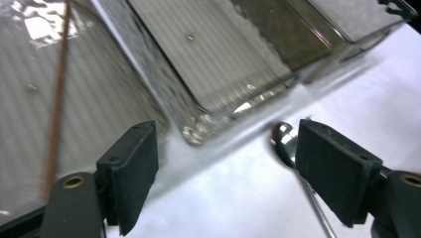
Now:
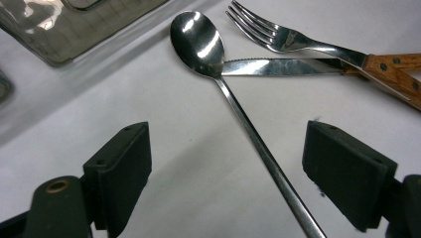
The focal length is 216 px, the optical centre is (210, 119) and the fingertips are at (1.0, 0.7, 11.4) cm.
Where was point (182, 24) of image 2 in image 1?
[282, 135]
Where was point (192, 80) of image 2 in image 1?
[280, 169]
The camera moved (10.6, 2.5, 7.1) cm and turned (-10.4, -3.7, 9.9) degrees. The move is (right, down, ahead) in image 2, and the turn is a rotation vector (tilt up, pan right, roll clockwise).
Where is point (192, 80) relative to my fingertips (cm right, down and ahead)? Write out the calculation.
In image 1: (280, 169)
Lens distortion: small
Corrected for the turn = (280, 169) rotated by (10.4, 3.7, -9.9) degrees = (298, 116)
Parallax in x = 298 - 192 = 106 px
Pixels from centre = 298 - 210 = 88 px
Depth = (focal length * move right - pixels from centre * move ahead) / parallax = (216 * 10.6 - 88 * 7.1) / 106 = (2289.6 - 624.8) / 106 = 1664.8 / 106 = 15.7 cm
Right of the camera = (x - centre x) * depth / focal length = (192 - 210) * 15.7 / 216 = -1.3 cm
Down from the camera = (y - centre y) * depth / focal length = (80 - 119) * 15.7 / 216 = -2.8 cm
From the fingertips = (right, down, depth) - fingertips = (-1.3, -2.8, 15.7) - (1.0, 0.7, 11.4) = (-2.3, -3.5, 4.3) cm
Between the fingers? no
